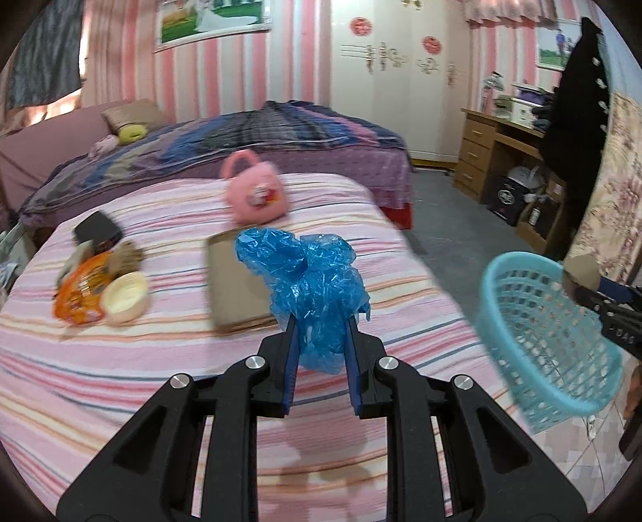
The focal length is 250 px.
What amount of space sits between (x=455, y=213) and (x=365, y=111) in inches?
49.07

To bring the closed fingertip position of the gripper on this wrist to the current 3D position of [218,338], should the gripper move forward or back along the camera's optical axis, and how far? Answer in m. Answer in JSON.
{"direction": "forward", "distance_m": 0.052}

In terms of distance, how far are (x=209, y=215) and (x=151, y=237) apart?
0.312 feet

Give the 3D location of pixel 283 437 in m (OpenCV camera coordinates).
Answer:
(-0.023, 0.113, 0.123)

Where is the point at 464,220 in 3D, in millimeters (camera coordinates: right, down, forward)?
(953, -234, 1447)

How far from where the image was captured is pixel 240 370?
0.07 meters

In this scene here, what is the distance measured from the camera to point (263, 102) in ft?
7.56

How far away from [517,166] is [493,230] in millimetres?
764

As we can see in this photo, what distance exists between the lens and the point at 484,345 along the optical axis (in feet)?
0.58

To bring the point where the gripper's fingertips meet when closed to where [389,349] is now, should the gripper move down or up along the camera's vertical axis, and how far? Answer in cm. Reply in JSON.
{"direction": "down", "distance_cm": 3.7}

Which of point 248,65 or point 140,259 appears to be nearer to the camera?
point 140,259

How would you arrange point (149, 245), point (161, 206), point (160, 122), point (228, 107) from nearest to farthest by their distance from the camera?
1. point (149, 245)
2. point (161, 206)
3. point (160, 122)
4. point (228, 107)

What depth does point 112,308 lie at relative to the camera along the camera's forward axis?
0.588ft

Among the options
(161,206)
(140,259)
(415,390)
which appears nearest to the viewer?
(415,390)

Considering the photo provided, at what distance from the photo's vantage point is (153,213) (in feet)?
1.13

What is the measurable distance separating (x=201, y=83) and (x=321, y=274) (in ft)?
9.73

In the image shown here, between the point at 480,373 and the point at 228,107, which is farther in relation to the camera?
the point at 228,107

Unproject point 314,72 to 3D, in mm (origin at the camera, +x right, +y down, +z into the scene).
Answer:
(-71, -2016, 2191)

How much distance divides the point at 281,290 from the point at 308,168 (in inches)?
31.79

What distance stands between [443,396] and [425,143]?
8.951 feet

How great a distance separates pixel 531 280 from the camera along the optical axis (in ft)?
0.90

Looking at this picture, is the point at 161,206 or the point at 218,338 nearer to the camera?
the point at 218,338

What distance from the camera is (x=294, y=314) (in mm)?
110

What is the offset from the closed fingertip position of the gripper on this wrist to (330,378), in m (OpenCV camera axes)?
(0.007, 0.051, 0.027)

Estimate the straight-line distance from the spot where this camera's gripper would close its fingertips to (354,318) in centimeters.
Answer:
2.6

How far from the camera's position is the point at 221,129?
989 mm

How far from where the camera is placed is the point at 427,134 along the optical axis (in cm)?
220.1
